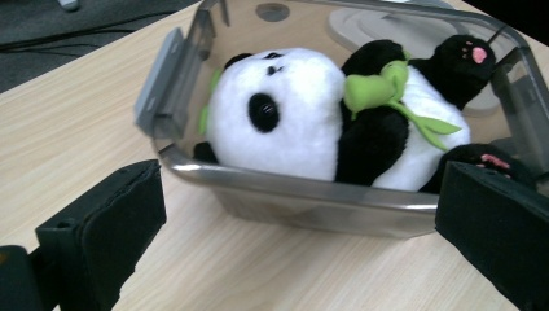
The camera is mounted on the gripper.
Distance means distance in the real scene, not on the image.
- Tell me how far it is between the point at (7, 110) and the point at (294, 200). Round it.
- About 35 cm
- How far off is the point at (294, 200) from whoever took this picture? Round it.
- About 14 cm
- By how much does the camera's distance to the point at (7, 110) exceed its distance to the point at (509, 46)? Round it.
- About 11 cm
